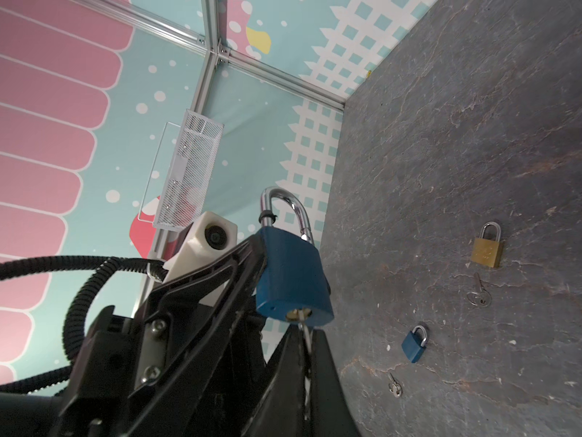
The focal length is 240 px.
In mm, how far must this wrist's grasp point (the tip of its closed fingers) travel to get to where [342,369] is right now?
430

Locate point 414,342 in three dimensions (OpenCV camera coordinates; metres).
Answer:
(0.154, 0.143, 0.299)

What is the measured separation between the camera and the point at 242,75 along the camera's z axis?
0.753m

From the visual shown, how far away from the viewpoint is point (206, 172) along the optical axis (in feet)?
1.889

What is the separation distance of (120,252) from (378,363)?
64.3 cm

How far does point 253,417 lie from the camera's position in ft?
0.396

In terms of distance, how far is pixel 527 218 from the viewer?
0.212 metres

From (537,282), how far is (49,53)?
1032mm

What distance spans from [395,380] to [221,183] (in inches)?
23.71

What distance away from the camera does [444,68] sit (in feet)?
1.159

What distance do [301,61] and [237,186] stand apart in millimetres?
389

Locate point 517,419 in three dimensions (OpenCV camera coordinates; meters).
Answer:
(0.188, 0.155, 0.194)

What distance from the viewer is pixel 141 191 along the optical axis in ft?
2.214

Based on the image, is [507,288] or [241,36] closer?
[507,288]

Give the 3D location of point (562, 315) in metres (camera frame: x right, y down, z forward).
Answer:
(0.213, 0.071, 0.178)

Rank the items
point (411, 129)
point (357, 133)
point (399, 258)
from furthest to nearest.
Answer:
point (357, 133) → point (411, 129) → point (399, 258)

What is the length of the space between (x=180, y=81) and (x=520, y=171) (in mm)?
799

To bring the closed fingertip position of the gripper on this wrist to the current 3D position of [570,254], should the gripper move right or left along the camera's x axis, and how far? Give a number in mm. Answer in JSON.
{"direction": "right", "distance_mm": 217}

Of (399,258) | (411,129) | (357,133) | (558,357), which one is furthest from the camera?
(357,133)

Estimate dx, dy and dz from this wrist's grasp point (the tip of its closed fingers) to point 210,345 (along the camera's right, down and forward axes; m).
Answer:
(-0.036, -0.001, 0.002)

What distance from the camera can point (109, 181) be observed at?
2.167 feet

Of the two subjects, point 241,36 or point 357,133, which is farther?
point 241,36

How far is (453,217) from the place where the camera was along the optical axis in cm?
29.0

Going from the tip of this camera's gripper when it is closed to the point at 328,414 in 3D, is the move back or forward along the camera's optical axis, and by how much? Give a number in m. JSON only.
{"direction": "back", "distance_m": 0.037}

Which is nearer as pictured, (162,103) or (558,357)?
(558,357)

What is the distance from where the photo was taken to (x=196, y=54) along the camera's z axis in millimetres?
725

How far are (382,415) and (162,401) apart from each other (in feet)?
1.174
